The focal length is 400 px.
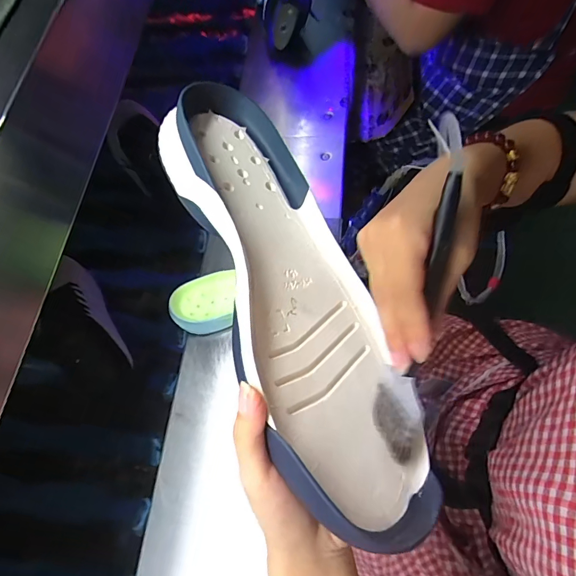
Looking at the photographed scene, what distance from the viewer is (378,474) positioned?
240mm

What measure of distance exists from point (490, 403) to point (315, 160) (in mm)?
539

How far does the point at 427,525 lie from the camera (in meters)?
0.21

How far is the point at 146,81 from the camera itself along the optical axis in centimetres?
106.4

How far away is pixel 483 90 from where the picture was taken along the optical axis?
79.4cm

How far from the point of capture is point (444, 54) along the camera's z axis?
813 millimetres

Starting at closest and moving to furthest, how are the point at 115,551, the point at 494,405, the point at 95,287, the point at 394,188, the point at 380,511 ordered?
the point at 380,511
the point at 494,405
the point at 394,188
the point at 115,551
the point at 95,287

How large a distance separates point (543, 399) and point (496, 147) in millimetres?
200

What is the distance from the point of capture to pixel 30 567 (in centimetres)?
58.2

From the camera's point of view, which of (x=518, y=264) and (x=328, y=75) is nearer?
(x=518, y=264)

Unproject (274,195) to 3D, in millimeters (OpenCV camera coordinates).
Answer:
(-11, -75, 321)

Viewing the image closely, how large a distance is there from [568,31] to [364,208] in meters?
0.47

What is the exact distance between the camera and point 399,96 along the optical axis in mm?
976

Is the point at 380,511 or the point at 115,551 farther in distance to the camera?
the point at 115,551

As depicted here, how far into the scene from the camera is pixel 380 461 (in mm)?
246

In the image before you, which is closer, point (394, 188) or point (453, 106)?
point (394, 188)

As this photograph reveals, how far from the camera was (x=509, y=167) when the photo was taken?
27.7 cm

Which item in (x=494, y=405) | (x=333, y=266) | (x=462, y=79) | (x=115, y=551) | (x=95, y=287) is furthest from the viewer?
(x=462, y=79)

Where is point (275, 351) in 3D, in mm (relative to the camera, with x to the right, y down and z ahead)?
(-8, 41, 256)

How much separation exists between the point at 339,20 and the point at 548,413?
98.2 cm

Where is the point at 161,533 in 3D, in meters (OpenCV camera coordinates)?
(-0.171, 0.332, 0.537)

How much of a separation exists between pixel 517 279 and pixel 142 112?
0.79m

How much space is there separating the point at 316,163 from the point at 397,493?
2.148ft
